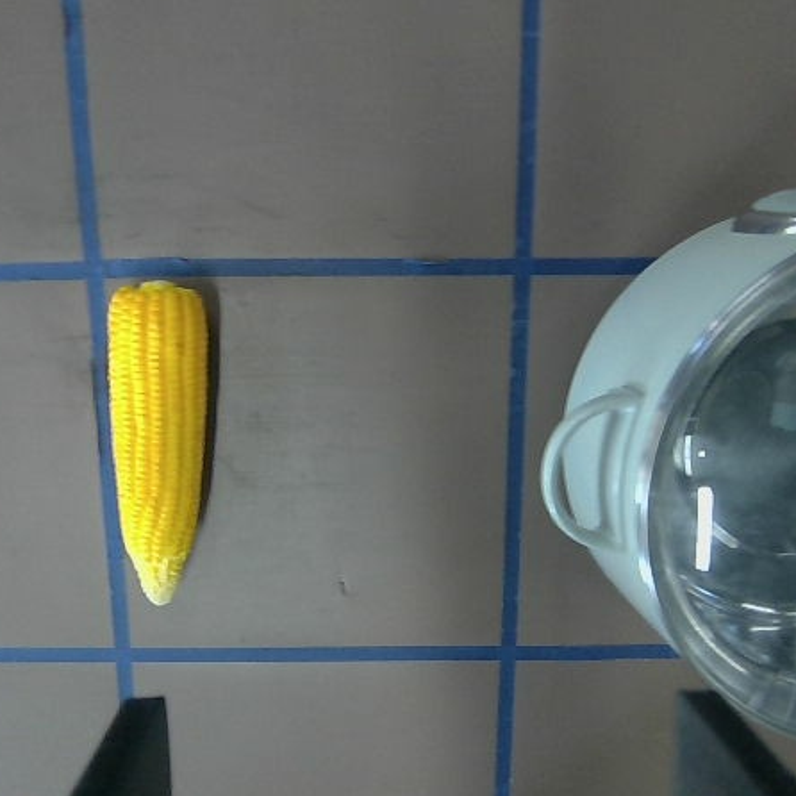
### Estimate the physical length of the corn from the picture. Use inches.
7.3 inches

